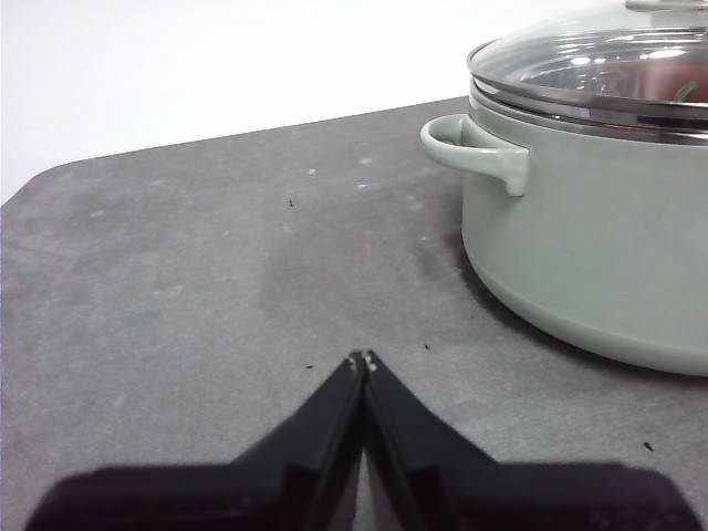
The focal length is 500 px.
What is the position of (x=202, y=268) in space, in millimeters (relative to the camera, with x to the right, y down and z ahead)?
(-135, 2, 427)

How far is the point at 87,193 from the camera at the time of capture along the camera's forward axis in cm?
62.1

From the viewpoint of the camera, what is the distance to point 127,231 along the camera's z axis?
0.508 metres

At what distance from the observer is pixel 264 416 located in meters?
0.280

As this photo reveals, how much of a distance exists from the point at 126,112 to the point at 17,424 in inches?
21.90

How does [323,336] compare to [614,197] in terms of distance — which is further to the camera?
[323,336]

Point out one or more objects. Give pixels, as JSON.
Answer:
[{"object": "pumpkin", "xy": [677, 90]}]

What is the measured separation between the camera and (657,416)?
0.249 meters

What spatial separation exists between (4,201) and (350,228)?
516mm

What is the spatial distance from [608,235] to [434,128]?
0.367ft

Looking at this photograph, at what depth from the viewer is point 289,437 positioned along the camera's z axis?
8.7cm

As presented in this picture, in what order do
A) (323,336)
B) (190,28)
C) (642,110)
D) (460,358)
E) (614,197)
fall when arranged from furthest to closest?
(190,28), (323,336), (460,358), (614,197), (642,110)

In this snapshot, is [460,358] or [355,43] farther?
[355,43]

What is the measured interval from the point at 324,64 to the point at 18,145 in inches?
18.00

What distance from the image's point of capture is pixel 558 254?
0.825 ft

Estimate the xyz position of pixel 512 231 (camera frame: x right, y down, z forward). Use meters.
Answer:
(0.081, -0.019, 0.271)

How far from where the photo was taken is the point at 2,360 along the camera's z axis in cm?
35.1

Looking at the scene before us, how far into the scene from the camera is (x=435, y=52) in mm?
757
